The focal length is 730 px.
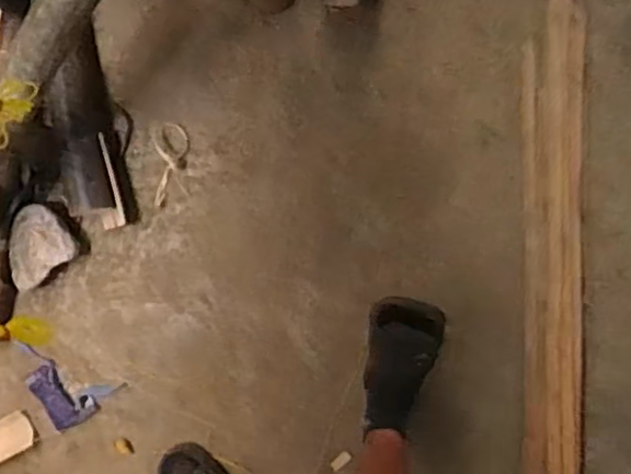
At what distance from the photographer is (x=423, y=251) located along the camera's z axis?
1234mm

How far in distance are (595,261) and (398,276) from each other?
1.084 ft

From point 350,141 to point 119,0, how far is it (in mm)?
457

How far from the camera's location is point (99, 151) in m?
1.182

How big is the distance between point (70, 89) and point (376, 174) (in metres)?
0.523

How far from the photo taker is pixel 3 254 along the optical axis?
1.191m

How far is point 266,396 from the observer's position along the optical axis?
1248 millimetres

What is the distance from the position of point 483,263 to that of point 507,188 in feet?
0.448

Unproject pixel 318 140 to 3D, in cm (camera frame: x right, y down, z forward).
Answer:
(0.4, -16.3, 122.7)

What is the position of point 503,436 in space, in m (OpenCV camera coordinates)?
(0.316, 0.336, 1.242)

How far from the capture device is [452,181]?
3.993 ft

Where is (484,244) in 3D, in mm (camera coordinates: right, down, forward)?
(289, 13, 1255)

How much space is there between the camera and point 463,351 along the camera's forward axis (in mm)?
1313

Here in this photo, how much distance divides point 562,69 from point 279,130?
0.466 meters

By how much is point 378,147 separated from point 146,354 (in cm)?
53.5

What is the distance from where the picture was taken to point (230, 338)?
1.241 meters

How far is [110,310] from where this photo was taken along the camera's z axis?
1242 millimetres

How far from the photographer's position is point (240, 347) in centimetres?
124.2
